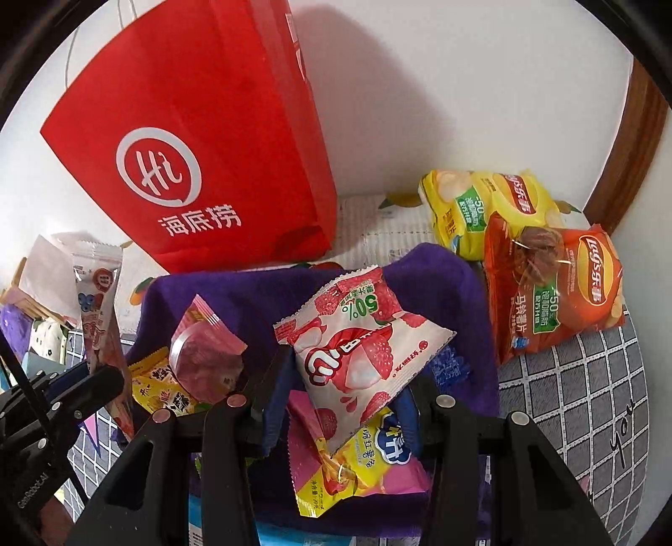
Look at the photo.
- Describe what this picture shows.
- A black gripper holds a snack packet with strawberry pictures above a purple cloth, with other colourful packets and a large red bag around it.
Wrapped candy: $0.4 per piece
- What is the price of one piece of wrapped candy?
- $0.4
- What's the camera's distance to the deep purple cloth located at (260, 294)?
- Approx. 23.4 cm.
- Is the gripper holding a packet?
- Yes, it is.
- what is distance between the yellow chip bag located at (482, 206) and the deep purple cloth located at (260, 294)
- Approx. 22.6 cm.
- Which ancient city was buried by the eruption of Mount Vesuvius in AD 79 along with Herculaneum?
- Pompeii
- Less than 6 cm from the camera: is that where the spot at (350, 412) is? Yes or no?
- No.
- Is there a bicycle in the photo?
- No, there is no bicycle in view.
